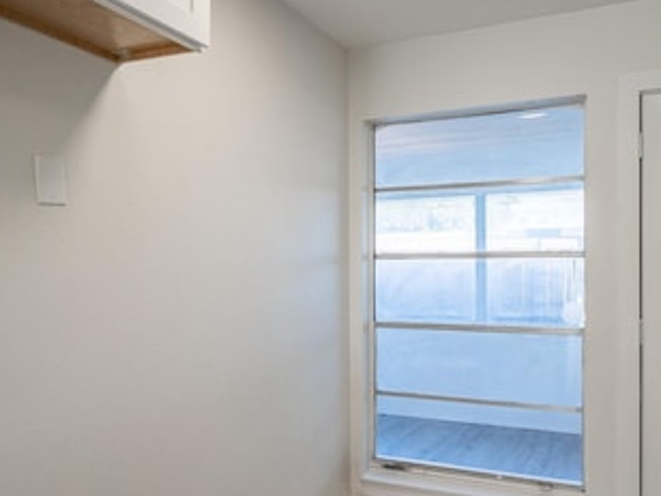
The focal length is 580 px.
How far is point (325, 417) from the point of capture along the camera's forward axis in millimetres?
2761

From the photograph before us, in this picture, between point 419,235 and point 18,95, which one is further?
point 419,235

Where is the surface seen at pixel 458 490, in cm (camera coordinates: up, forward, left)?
(-119, 271, -63)

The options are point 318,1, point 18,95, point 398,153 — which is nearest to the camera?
point 18,95

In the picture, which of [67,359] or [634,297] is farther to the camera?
[634,297]

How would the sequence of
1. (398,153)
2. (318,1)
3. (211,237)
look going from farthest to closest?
1. (398,153)
2. (318,1)
3. (211,237)

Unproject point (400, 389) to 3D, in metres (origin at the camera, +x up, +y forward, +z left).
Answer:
(-0.75, 2.98, -0.38)

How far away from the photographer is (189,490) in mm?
1975

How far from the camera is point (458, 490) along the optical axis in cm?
271

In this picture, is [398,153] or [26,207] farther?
[398,153]

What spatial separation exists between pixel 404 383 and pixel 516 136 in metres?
1.37

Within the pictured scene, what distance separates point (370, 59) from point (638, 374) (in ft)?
6.57

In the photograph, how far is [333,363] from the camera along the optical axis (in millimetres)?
2859

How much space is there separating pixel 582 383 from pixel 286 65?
1.93 m

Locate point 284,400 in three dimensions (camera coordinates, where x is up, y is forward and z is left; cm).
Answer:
(-66, 247, 18)

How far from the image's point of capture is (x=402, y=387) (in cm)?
297

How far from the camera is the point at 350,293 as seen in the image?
302 cm

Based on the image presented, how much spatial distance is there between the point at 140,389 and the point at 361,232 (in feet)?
4.93

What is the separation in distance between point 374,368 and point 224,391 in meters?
1.09

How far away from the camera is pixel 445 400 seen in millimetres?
2849

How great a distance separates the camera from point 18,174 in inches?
60.4

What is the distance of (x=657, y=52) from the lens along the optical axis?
93.4 inches

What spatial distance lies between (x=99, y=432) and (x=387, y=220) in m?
1.81
